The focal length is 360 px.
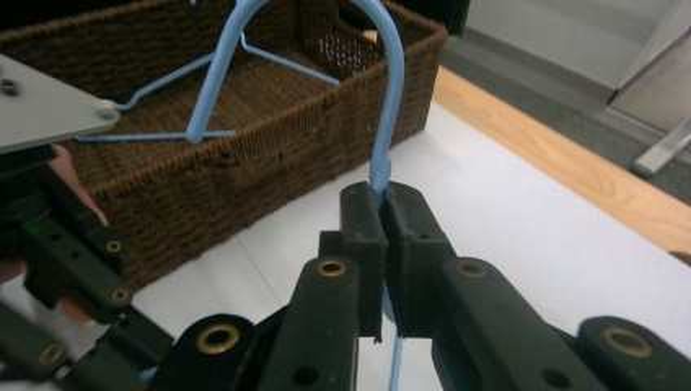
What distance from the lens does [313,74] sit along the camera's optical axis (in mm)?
488

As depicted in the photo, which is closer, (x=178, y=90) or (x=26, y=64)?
(x=26, y=64)

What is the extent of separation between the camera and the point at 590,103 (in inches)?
58.15

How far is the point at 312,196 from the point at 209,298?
13.4 centimetres

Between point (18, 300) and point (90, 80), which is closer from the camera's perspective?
point (18, 300)

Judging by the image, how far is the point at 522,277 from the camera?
30.0cm

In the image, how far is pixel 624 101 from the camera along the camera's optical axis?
146.6 cm

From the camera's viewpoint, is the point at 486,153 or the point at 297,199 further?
the point at 486,153

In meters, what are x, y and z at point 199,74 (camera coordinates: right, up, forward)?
(-0.194, 0.161, 0.471)

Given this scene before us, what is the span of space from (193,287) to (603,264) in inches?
13.99

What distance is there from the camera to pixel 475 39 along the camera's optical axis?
5.690 ft

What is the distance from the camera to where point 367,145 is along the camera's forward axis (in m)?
0.371

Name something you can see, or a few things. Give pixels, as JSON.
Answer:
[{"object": "blue hanger", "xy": [390, 98]}]

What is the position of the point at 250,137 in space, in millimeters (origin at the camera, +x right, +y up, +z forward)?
(-70, 42, 261)

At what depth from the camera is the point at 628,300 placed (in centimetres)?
28.6

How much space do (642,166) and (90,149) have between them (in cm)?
154.6

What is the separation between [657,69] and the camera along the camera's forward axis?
1614 millimetres

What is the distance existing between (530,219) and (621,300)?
0.095 meters
